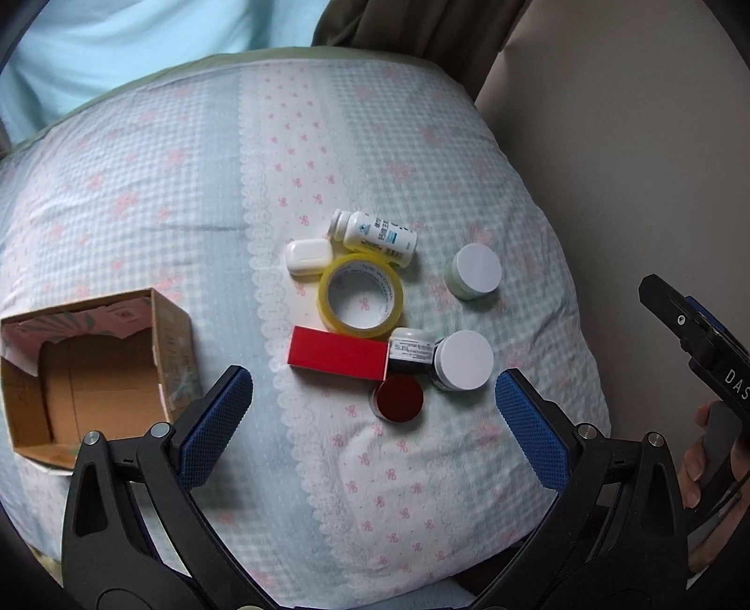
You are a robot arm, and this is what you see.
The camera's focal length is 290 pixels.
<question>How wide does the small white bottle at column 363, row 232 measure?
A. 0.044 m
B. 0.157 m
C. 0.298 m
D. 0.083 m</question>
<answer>A</answer>
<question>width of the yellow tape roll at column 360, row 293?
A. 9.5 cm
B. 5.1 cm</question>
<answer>A</answer>
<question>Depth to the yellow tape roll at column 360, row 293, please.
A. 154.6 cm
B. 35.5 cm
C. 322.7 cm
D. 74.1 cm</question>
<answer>B</answer>
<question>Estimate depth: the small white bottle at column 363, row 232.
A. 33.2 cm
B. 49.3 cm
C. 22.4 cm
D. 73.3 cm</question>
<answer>A</answer>
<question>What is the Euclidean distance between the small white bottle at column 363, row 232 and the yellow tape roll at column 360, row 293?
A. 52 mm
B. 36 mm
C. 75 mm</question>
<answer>C</answer>
